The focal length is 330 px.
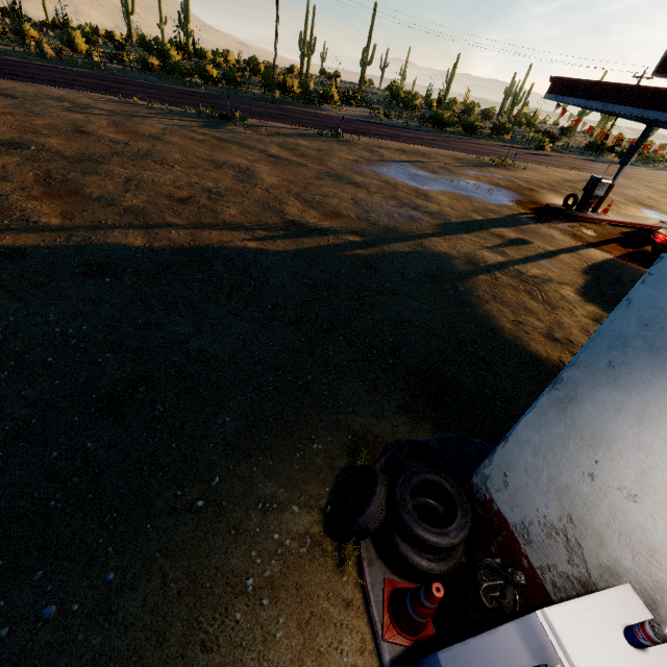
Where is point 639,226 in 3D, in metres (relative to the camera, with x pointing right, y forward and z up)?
(15.32, 16.70, 5.35)

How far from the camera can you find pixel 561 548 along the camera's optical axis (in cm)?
228

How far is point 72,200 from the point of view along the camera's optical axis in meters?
8.37

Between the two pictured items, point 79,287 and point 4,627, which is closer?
point 4,627

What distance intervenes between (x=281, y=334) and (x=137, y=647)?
3995mm

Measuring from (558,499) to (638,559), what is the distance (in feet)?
1.60

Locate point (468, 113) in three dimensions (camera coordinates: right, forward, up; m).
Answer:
(21.21, 52.41, 34.64)

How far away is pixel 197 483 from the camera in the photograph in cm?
354

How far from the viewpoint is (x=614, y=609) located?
176cm

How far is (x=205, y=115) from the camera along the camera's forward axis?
715 inches

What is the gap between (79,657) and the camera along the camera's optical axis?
97.0 inches

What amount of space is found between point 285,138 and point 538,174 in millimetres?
17159

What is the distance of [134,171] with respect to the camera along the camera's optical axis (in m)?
10.5

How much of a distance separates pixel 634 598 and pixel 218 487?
10.9 feet

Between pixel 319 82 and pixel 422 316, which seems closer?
pixel 422 316

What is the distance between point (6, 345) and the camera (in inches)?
179

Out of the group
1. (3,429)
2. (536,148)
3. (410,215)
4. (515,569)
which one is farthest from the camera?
(536,148)

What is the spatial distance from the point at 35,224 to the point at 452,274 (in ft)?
31.5

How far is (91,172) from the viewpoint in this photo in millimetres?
9852

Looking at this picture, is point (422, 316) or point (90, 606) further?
point (422, 316)

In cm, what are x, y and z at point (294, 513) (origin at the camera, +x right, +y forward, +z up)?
(-40, 339, -183)

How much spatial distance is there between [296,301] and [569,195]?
630 inches

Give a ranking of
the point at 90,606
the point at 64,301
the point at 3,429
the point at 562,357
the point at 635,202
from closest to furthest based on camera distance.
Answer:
the point at 90,606
the point at 3,429
the point at 64,301
the point at 562,357
the point at 635,202
